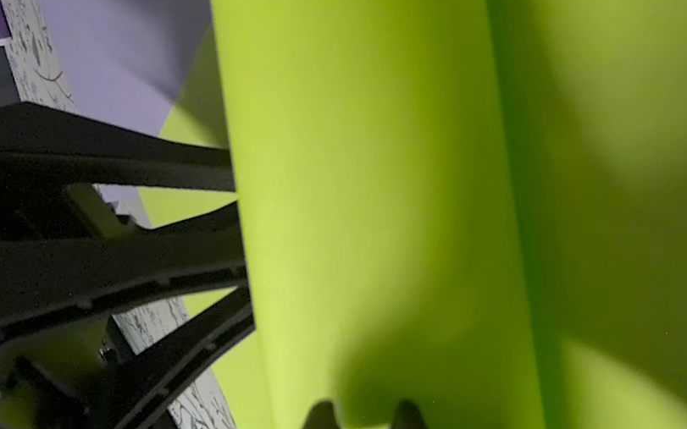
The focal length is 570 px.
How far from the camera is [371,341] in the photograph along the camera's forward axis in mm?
92

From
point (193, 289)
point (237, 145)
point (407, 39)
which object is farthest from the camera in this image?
point (193, 289)

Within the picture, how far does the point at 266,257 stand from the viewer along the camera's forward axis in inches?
3.94

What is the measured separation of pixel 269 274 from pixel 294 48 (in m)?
0.037

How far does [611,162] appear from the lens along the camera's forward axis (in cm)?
8.0

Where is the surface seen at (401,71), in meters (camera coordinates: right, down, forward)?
(0.008, -0.020, 0.081)

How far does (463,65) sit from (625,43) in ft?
0.075

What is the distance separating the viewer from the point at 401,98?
0.270 feet

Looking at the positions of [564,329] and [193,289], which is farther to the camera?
[193,289]

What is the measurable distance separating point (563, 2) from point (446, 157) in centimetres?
2.7

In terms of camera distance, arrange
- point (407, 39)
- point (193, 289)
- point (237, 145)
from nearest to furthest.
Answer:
point (407, 39), point (237, 145), point (193, 289)

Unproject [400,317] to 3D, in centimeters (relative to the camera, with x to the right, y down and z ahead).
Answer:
(0.9, 1.4, 9.0)

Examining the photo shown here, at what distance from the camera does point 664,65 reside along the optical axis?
69 mm

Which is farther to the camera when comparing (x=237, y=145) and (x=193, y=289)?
(x=193, y=289)

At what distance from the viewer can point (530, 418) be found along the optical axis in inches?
3.96

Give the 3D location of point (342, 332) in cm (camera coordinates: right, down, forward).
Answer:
(0.0, 1.6, 9.4)

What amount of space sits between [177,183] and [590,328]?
0.093 meters

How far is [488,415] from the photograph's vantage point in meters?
0.095

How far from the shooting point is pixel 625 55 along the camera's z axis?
72mm

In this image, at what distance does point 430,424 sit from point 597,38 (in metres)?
0.060

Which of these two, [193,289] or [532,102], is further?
[193,289]

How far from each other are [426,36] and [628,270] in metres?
0.044

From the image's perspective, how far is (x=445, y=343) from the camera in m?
0.091
